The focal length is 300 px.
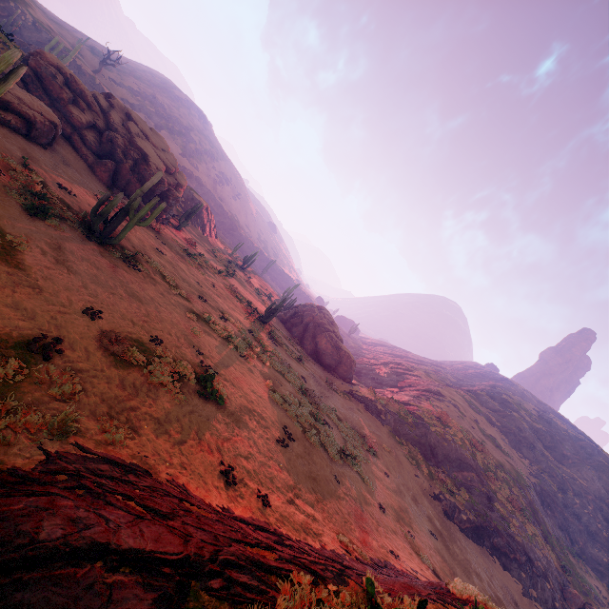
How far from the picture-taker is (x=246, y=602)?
2.73m

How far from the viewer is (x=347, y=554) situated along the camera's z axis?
8.21 m

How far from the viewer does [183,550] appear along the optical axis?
3.23 meters

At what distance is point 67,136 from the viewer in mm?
19281

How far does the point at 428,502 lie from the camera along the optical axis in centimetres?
2248

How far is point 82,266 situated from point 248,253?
6277 cm

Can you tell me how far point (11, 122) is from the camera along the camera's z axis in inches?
567

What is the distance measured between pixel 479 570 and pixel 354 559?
61.3 feet

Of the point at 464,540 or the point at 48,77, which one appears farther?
the point at 464,540

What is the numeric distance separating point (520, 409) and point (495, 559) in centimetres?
4365

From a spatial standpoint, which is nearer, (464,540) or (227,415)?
(227,415)

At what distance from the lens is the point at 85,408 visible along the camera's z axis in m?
6.00

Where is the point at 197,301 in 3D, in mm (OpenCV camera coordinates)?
(-6021, -187, 17125)

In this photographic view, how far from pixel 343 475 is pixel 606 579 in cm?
4674

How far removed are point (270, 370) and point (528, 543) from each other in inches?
1125

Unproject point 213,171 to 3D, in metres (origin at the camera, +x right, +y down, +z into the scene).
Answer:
(-22.23, -32.48, 74.50)

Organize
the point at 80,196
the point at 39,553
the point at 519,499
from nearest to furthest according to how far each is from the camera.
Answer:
the point at 39,553
the point at 80,196
the point at 519,499

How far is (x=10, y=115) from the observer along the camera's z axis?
47.3 feet

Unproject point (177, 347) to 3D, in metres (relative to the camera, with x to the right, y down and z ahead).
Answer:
(-4.62, 1.57, 11.07)

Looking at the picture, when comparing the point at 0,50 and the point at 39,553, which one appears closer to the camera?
the point at 39,553

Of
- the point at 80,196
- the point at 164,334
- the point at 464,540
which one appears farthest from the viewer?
the point at 464,540

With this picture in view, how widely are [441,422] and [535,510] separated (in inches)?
556

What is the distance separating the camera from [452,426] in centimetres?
3422
